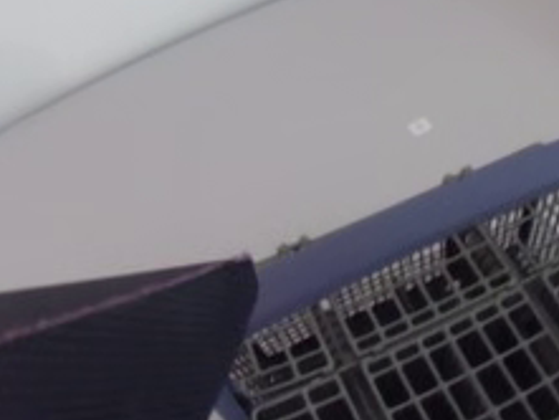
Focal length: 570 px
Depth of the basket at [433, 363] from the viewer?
26.1 centimeters
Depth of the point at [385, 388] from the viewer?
26.4 centimeters
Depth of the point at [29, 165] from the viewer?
58.3 centimeters
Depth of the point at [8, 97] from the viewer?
62.0 centimeters
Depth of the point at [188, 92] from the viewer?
58.8 centimeters
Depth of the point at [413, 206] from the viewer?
19.6 centimeters
